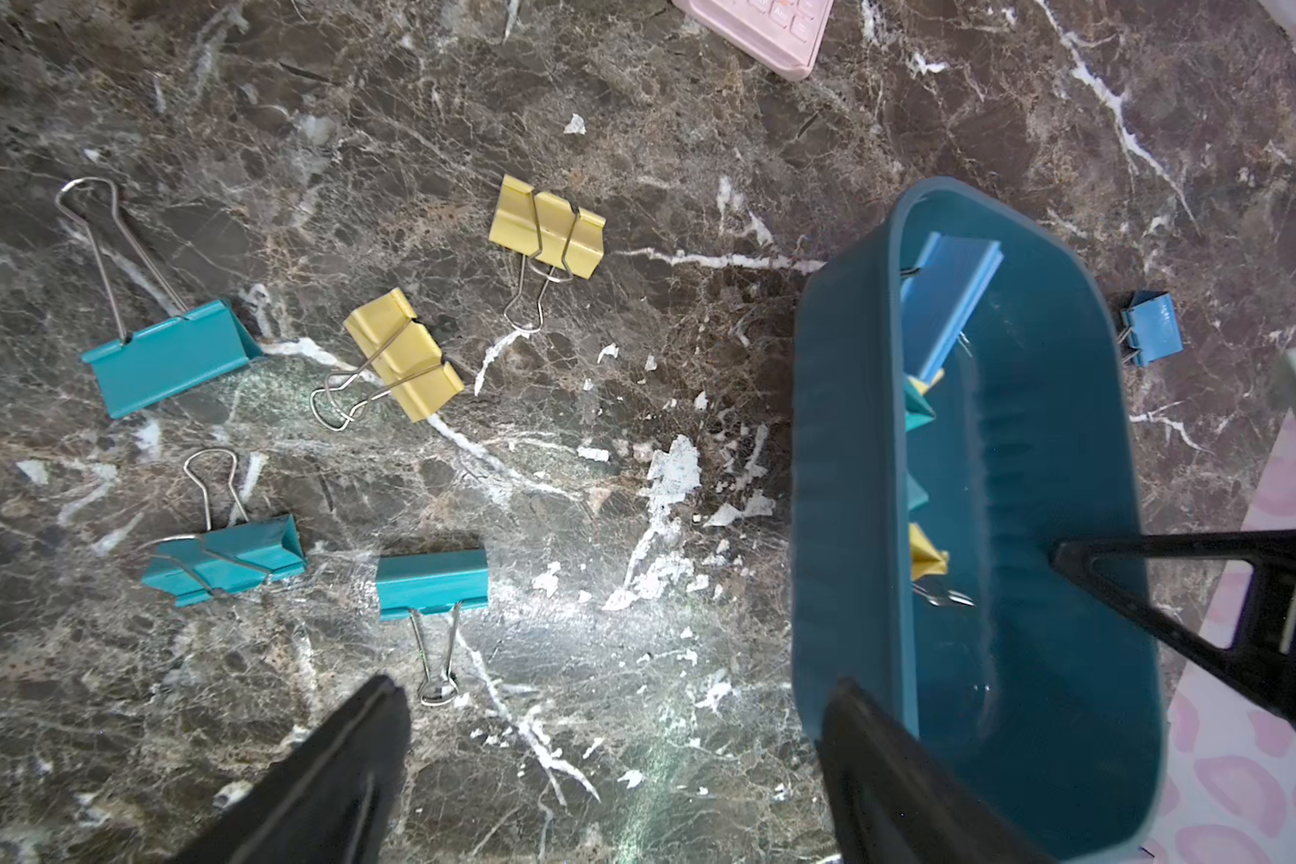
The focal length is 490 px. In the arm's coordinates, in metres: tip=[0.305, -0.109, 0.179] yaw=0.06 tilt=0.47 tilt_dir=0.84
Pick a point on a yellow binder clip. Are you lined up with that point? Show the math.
Yellow binder clip: at (419, 378)
Going straight down, the gripper lands at: (498, 484)
Gap right in the picture ~ -0.034 m
Gap up in the picture ~ 0.052 m
Picture right, in the arm's axes = (cos(yaw), sin(yaw)) = (cos(0.06), sin(0.06)) = (0.998, 0.060)
Picture up, in the arm's axes = (-sin(yaw), cos(yaw)) = (-0.060, 0.998)
Move = gap right * picture right + gap up * picture up = -0.034 * (0.998, 0.060) + 0.052 * (-0.060, 0.998) = (-0.037, 0.050) m
Target = tip + move = (0.305, -0.109) + (-0.037, 0.050) = (0.268, -0.059) m
Length of the move = sqrt((-0.037)**2 + 0.050**2) = 0.062 m
Lined up (within 0.02 m)? 0.062 >= 0.02, so no
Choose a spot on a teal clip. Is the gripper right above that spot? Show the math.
Teal clip: at (185, 350)
Going straight down, the gripper lands at: (498, 484)
Gap right in the picture ~ -0.117 m
Gap up in the picture ~ 0.064 m
Picture right, in the arm's axes = (cos(yaw), sin(yaw)) = (cos(0.06), sin(0.06)) = (0.998, 0.060)
Picture up, in the arm's axes = (-sin(yaw), cos(yaw)) = (-0.060, 0.998)
Move = gap right * picture right + gap up * picture up = -0.117 * (0.998, 0.060) + 0.064 * (-0.060, 0.998) = (-0.121, 0.057) m
Target = tip + move = (0.305, -0.109) + (-0.121, 0.057) = (0.184, -0.052) m
Length of the move = sqrt((-0.121)**2 + 0.057**2) = 0.134 m
Lined up (within 0.02 m)? 0.134 >= 0.02, so no
